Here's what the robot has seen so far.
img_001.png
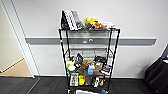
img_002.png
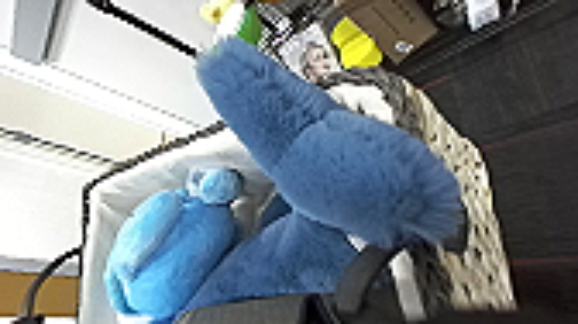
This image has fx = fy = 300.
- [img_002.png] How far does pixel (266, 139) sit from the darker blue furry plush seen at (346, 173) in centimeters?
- about 3.4 centimeters
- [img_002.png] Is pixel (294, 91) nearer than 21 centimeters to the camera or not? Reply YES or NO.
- YES
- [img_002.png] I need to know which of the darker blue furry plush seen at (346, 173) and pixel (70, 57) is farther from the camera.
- pixel (70, 57)
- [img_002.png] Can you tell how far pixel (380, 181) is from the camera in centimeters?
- about 10.7 centimeters
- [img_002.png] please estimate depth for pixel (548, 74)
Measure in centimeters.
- about 78.1 centimeters
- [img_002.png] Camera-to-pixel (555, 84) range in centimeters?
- about 76.5 centimeters
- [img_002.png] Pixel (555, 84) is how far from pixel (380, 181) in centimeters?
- about 96.4 centimeters
